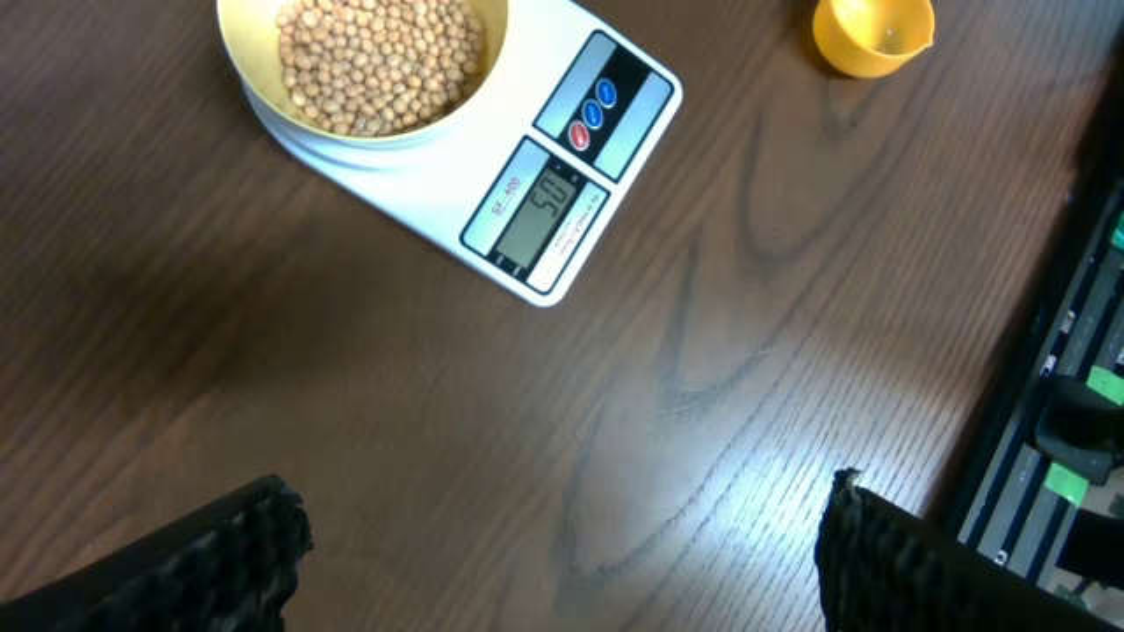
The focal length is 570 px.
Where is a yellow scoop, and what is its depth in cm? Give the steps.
Location: (871, 34)
Edges: (815, 38), (931, 38)
Apparent span = 931 - 815 = 116 px
True span ≈ 6.3 cm
Depth = focal length · true span / apparent span = 570 · 6.3 / 116 = 31.0 cm
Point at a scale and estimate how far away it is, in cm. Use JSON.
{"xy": [504, 185], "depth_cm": 29.8}
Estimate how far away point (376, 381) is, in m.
0.30
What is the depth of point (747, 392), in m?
0.32
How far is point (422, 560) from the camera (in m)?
0.30
